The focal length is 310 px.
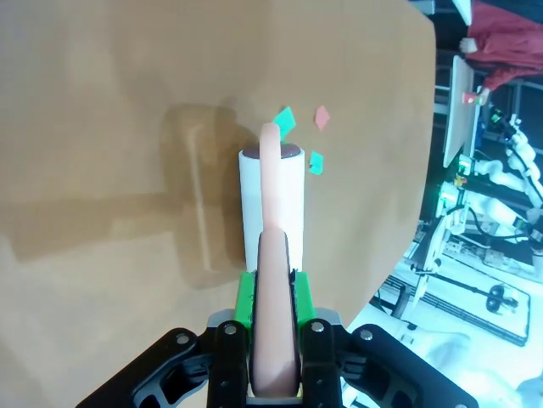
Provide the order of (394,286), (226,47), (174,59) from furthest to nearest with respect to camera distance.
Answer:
1. (394,286)
2. (226,47)
3. (174,59)

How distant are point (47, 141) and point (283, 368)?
0.14 m

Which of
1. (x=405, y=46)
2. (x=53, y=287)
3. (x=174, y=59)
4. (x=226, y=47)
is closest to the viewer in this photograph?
(x=53, y=287)

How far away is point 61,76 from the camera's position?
114 millimetres

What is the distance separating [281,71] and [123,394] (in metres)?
0.23

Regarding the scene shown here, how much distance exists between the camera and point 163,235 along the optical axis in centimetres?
18.8

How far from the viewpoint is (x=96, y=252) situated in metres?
0.15

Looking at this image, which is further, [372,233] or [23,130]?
[372,233]

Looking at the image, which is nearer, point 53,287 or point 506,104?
point 53,287

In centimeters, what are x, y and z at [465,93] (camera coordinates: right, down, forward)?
(119.3, -70.3, 153.1)

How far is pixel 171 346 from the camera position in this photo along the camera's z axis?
0.09 metres

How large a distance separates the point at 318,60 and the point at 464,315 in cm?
380.0

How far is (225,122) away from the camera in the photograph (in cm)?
20.3

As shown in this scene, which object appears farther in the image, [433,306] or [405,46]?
[433,306]

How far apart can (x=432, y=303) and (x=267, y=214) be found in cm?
379.9

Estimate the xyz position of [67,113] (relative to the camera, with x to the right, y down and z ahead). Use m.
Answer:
(-0.100, -0.047, 0.123)

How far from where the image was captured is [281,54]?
0.23 meters

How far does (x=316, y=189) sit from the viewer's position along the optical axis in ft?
1.03

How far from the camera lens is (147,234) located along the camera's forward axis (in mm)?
178

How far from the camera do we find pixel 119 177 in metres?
0.15

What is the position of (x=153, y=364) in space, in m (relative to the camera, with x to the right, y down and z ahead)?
(-0.038, 0.050, 0.085)

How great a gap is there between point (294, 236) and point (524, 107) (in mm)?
4523

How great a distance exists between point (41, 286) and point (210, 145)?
137 millimetres
